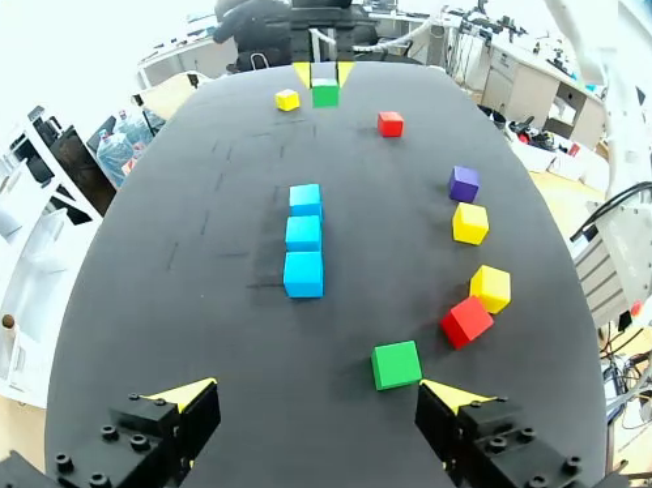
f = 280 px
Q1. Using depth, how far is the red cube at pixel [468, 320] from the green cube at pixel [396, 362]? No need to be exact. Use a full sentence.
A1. The red cube at pixel [468, 320] and the green cube at pixel [396, 362] are 7 centimeters apart.

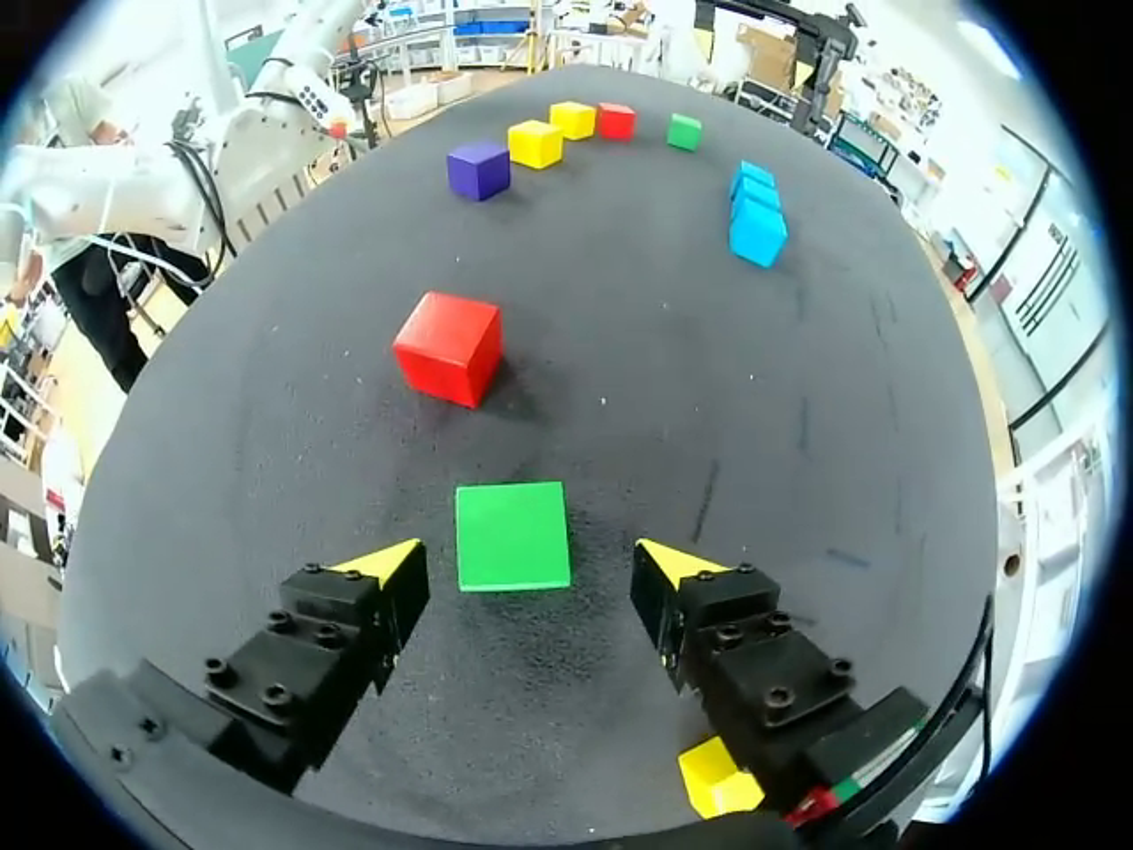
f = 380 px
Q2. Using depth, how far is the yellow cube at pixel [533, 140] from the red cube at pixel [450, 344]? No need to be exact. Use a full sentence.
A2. The yellow cube at pixel [533, 140] and the red cube at pixel [450, 344] are 20 centimeters apart.

